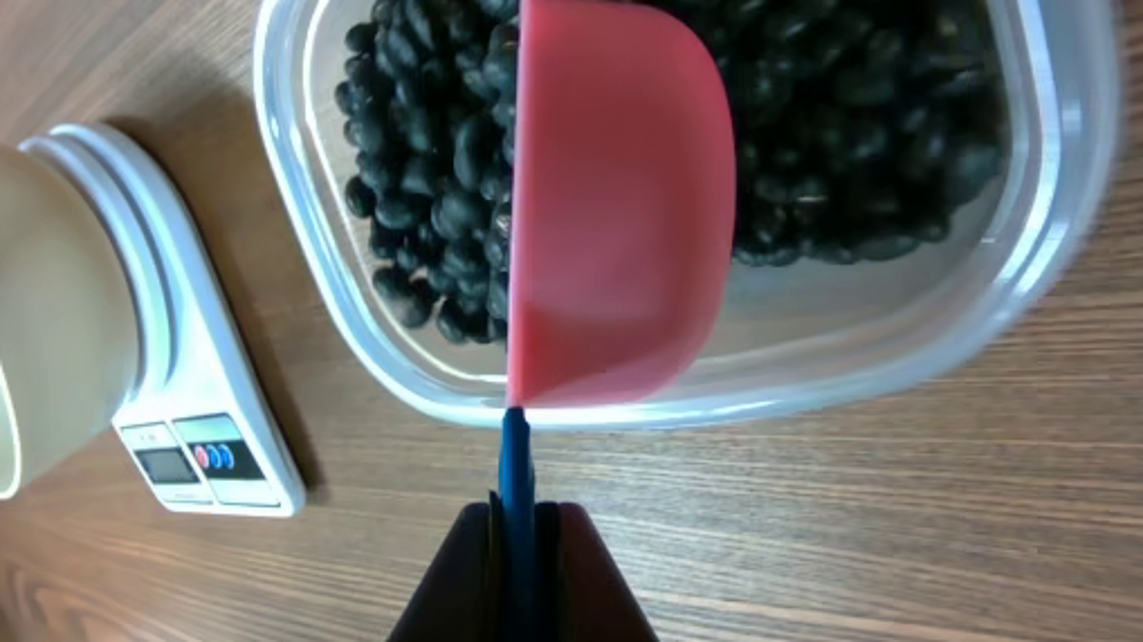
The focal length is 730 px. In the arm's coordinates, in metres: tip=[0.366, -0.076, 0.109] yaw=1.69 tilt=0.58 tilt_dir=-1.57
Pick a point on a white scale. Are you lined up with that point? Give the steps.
White scale: pixel (191, 420)
Spot straight below the gripper: (677, 379)
Gap right in the picture ≈ -0.279 m
Gap up in the picture ≈ -0.139 m
Picture right, in the arm's axes = (cos(yaw), sin(yaw)) = (cos(1.69), sin(1.69)) = (-0.119, 0.993)
Picture up, in the arm's axes = (-sin(yaw), cos(yaw)) = (-0.993, -0.119)
Move = gap right × picture right + gap up × picture up = -0.279 × (-0.119, 0.993) + (-0.139) × (-0.993, -0.119) = (0.171, -0.261) m
New position = tip + move = (0.366, -0.076) + (0.171, -0.261) = (0.537, -0.337) m
Length of the move = √(0.171² + (-0.261)²) = 0.312 m
Lined up (within 0.02 m)? 0.312 ≥ 0.02, so no
